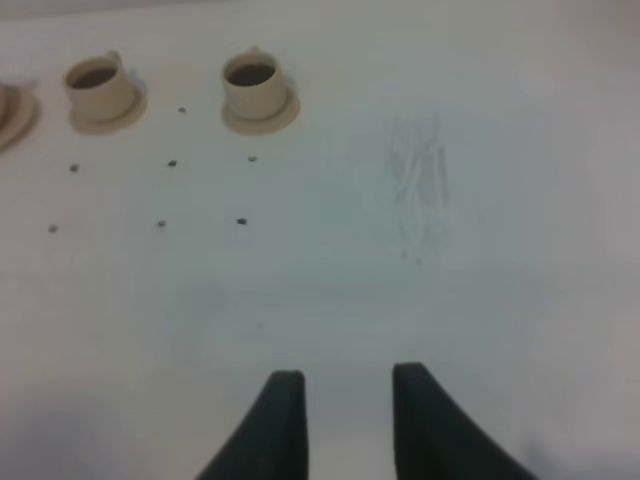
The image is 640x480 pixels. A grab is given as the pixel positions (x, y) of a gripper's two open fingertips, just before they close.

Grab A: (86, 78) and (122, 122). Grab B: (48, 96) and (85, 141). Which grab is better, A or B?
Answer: A

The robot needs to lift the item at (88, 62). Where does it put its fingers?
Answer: [[63, 114], [144, 84]]

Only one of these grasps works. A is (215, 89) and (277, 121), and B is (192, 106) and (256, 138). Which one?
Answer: A

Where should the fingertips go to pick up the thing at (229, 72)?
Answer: [[215, 104], [297, 86]]

